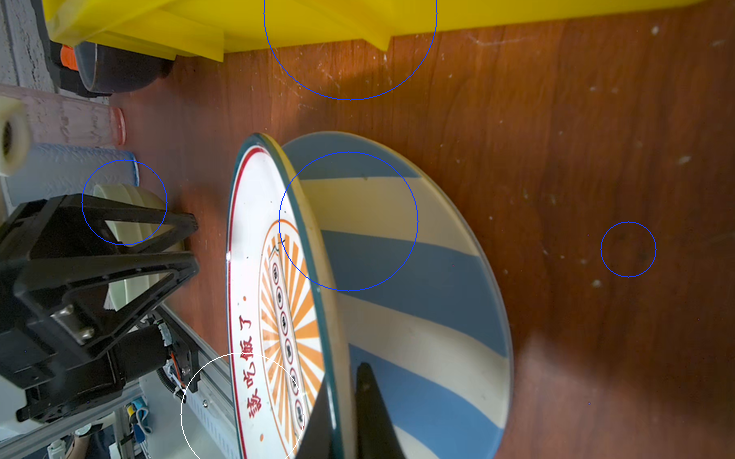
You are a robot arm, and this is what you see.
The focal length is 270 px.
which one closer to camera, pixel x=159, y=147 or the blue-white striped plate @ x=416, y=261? The blue-white striped plate @ x=416, y=261
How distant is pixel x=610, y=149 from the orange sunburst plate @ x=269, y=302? 18.7 centimeters
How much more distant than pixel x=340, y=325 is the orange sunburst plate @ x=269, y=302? 11.8 centimeters
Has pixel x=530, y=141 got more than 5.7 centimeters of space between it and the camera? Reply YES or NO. YES
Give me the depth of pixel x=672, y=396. 9.6 centimeters
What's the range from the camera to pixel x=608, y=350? 10.3 centimeters
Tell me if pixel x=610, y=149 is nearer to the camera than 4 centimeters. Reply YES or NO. NO
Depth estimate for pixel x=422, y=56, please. 12.5 centimeters
